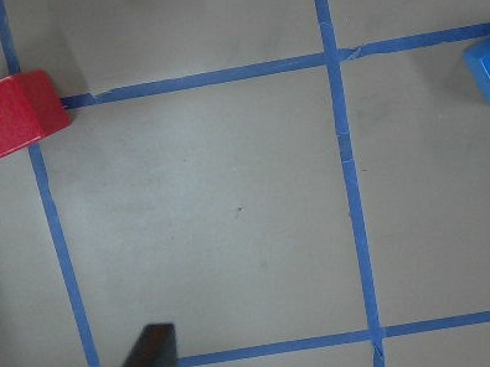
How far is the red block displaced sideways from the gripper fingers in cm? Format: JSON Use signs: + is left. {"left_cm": 22.1}
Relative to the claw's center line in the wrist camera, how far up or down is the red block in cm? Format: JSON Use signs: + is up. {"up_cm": 3.7}
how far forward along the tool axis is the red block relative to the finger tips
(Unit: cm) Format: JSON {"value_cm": 25.0}
